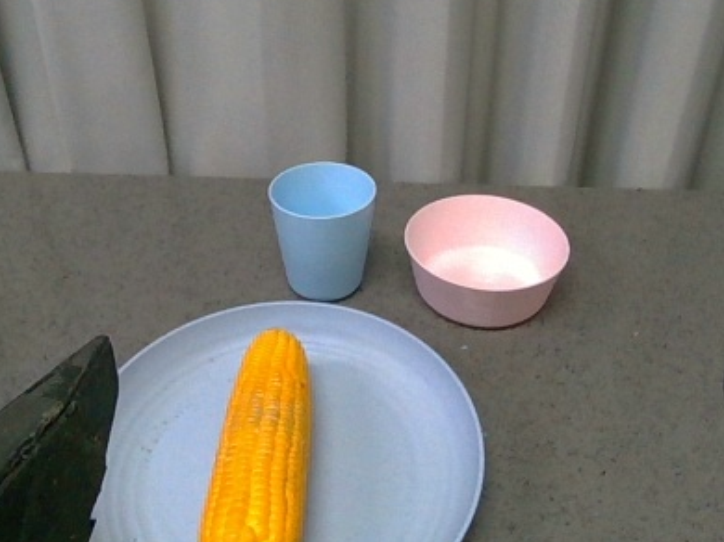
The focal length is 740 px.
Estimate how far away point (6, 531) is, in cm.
7.3
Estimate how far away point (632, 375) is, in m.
0.486
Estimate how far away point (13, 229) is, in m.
0.643
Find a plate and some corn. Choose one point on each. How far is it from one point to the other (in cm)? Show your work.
Plate: pixel (396, 476), depth ≈ 41.3 cm
Corn: pixel (253, 522), depth ≈ 33.7 cm
Gap across the image ≈ 7.1 cm
Depth gap = 41.3 - 33.7 = 7.6 cm
Straight-line distance = √(gap across the image² + depth gap²) = √(7.1² + 7.6²) = 10.4 cm
